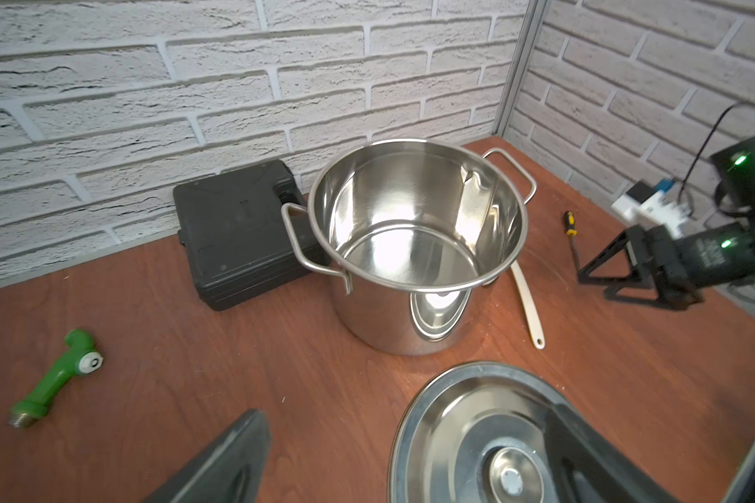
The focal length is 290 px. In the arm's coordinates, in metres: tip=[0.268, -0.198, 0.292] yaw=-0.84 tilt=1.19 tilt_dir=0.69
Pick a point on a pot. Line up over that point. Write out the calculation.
Pot: at (419, 213)
Where the gripper would land: (380, 491)
Gap right in the image ~ 0.043 m
Gap up in the image ~ 0.359 m
Image right, in the arm's axes = (cos(yaw), sin(yaw)) = (cos(-0.84), sin(-0.84)) = (0.667, -0.745)
Image up, in the arm's axes = (-sin(yaw), cos(yaw)) = (0.745, 0.667)
Move = gap right * image right + gap up * image up = 0.043 * (0.667, -0.745) + 0.359 * (0.745, 0.667) = (0.296, 0.207) m
Goal = tip + move = (0.268, -0.198) + (0.296, 0.207) = (0.564, 0.009) m
Distance to move = sqrt(0.296**2 + 0.207**2) = 0.361 m
Lined up before the move (within 0.02 m)? 0.361 >= 0.02, so no
